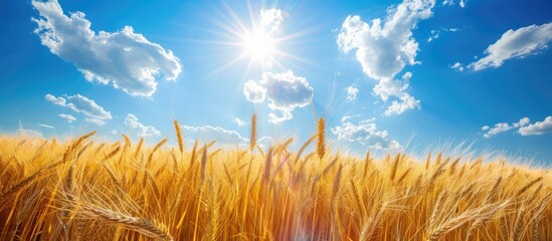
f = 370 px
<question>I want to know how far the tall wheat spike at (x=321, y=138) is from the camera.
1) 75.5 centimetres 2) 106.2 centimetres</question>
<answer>1)</answer>
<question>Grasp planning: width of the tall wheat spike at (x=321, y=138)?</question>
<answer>1.6 centimetres</answer>
